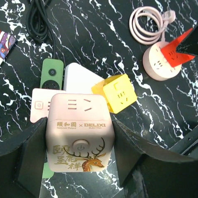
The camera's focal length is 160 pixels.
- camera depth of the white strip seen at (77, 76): 342 mm
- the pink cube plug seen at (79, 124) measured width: 54 mm
